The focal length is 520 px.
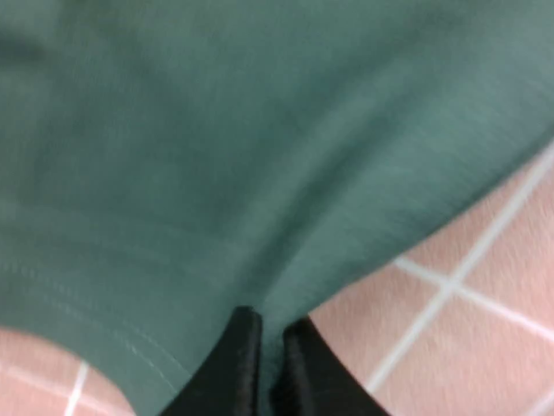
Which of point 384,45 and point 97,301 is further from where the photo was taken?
point 97,301

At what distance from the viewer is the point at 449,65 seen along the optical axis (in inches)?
4.23

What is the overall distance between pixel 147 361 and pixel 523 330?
103 millimetres

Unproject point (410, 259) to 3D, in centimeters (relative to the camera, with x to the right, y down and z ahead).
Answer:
(3.2, 1.2, 12.7)

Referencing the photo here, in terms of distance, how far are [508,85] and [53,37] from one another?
3.83 inches

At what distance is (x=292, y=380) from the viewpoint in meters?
0.088

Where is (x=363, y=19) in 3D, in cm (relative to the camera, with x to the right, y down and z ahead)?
(1.7, -3.8, 10.7)

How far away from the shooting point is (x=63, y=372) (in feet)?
0.526

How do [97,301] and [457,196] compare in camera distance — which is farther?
[97,301]

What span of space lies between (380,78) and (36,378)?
0.137m

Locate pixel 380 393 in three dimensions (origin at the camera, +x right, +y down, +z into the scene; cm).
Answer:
(2.8, 5.1, 14.4)

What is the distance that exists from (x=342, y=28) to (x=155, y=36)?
0.040 meters

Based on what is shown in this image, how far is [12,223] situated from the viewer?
0.456ft

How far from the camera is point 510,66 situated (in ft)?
0.349

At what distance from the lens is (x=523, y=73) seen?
0.107 m

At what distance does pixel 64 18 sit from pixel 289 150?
57 millimetres

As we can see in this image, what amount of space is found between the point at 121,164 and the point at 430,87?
0.075 meters

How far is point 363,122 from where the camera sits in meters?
0.114

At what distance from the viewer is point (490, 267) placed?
4.91 inches

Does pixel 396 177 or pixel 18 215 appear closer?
pixel 396 177

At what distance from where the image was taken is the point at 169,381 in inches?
6.10
